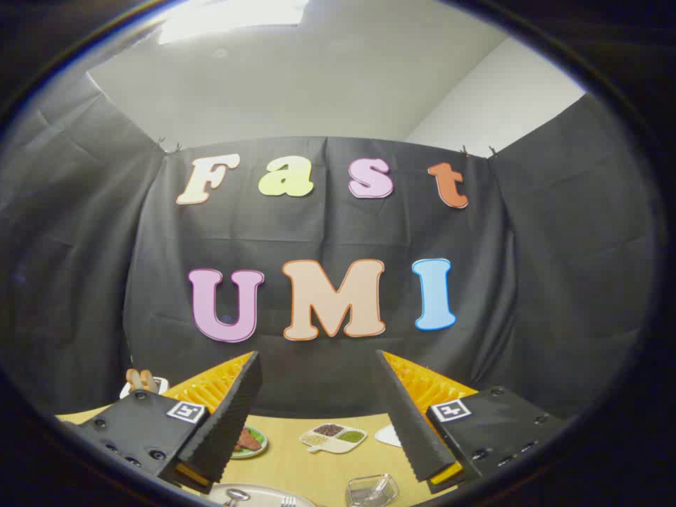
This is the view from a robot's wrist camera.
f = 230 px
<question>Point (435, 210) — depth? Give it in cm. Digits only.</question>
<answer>94.8</answer>
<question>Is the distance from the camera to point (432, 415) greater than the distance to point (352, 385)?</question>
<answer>no</answer>
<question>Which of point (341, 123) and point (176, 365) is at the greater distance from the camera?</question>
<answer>point (341, 123)</answer>
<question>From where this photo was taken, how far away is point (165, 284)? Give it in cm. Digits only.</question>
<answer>75.5</answer>
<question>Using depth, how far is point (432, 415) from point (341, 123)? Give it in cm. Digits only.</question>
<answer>281.8</answer>
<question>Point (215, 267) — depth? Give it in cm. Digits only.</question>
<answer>81.2</answer>
